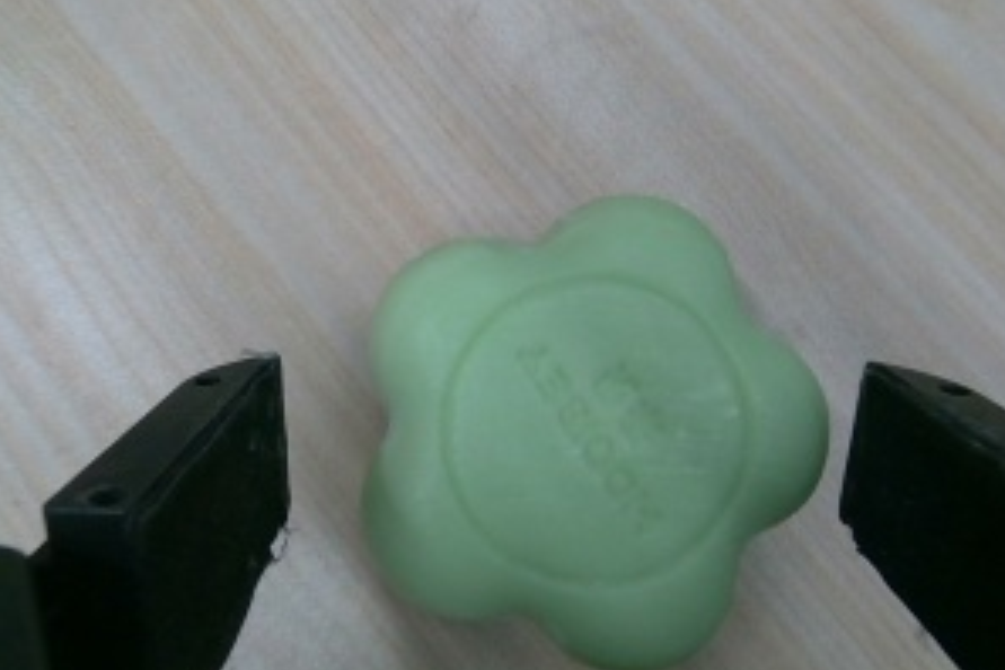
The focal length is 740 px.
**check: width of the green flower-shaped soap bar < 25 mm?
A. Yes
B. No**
B

